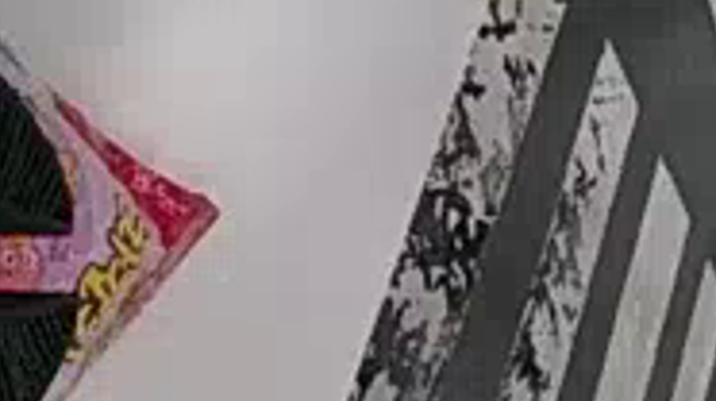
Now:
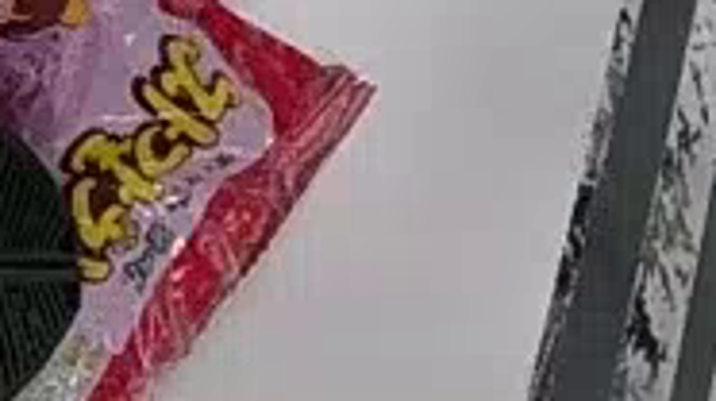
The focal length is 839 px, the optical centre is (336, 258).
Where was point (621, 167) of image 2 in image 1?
[519, 208]
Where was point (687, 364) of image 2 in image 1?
[568, 394]
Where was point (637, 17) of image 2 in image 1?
[542, 70]
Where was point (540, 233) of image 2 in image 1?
[365, 287]
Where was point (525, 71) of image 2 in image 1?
[360, 163]
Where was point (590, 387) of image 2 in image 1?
out of view
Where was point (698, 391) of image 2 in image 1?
out of view
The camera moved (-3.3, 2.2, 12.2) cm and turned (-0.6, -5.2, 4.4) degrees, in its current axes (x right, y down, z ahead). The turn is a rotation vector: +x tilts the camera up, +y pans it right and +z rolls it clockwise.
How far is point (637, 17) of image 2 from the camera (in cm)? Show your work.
Same point in image 1: (542, 70)
Lens distortion: small
Without the rotation = (542, 70) rotated by (0.6, 5.2, -4.4) degrees = (609, 37)
Parallax in x = 609 − 637 = -28 px
Pixels from centre = 609 − 336 = 273 px
Depth = (focal length × move right − pixels from centre × move ahead) / parallax = (839 × (-3.3) − 273 × 12.2) / (-28) = (-2768.7 − 3330.6) / (-28) = -6099.3 / (-28) = 217.8 cm
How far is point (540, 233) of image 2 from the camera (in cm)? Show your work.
Same point in image 1: (365, 287)
Lens distortion: small
Without the rotation = (365, 287) rotated by (0.6, 5.2, -4.4) degrees = (443, 273)
Parallax in x = 443 − 540 = -97 px
Pixels from centre = 443 − 336 = 107 px
Depth = (focal length × move right − pixels from centre × move ahead) / parallax = (839 × (-3.3) − 107 × 12.2) / (-97) = (-2768.7 − 1305.4) / (-97) = -4074.1 / (-97) = 42.0 cm
